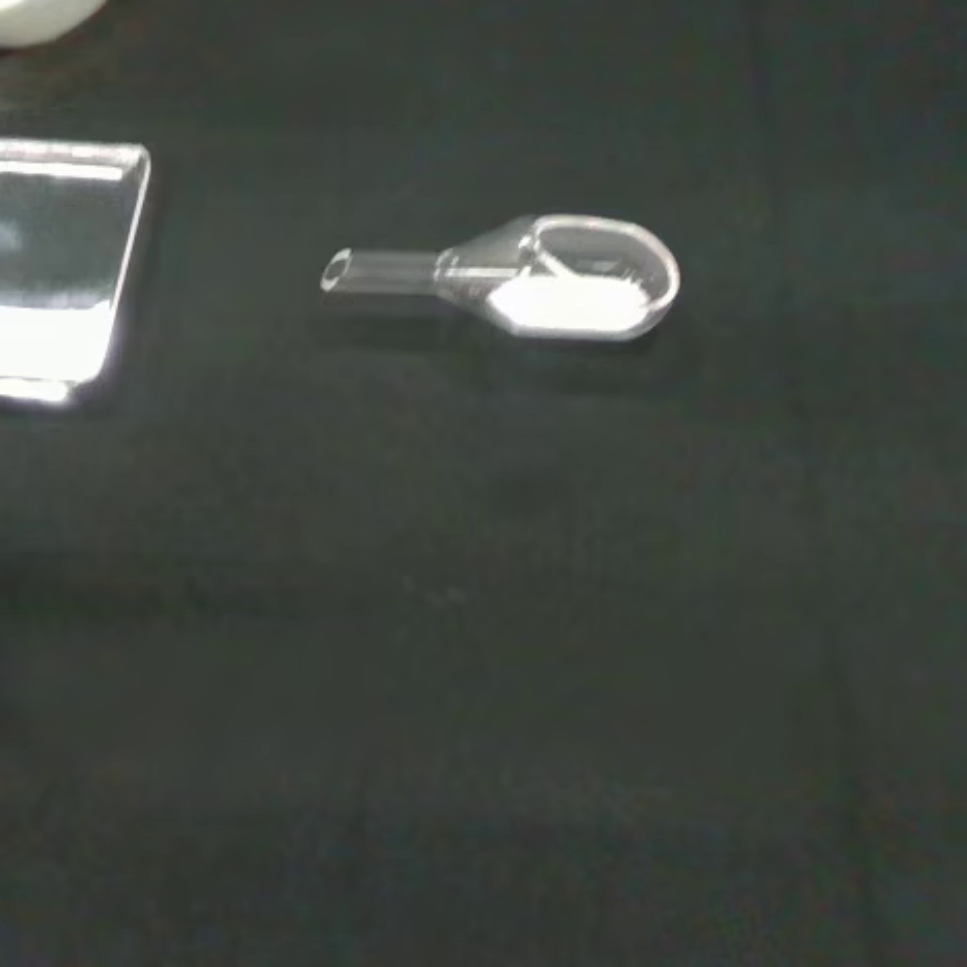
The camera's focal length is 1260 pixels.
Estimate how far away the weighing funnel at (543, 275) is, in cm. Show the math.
Real size ~ 10.8 cm
Edges: (328, 262), (679, 284)
Size in the image = sqrt((679 - 328)**2 + (284 - 262)**2) = 352 px
Depth = focal length * real size / size in the image = 1260 * 10.8 / 352 = 38.7 cm
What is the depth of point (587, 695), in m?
0.325
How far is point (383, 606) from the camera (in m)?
0.339
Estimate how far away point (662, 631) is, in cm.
33.4
